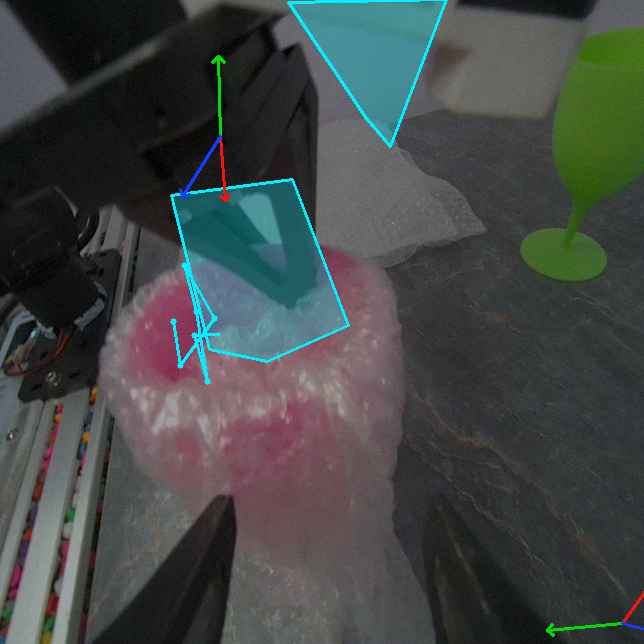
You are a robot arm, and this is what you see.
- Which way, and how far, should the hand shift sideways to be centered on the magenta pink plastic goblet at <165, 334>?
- Should be 2.3 in left.
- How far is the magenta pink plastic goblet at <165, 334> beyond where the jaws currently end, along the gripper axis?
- 2.0 in along the approach axis.
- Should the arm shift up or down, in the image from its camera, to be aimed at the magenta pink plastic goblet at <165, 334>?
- The gripper should go up.
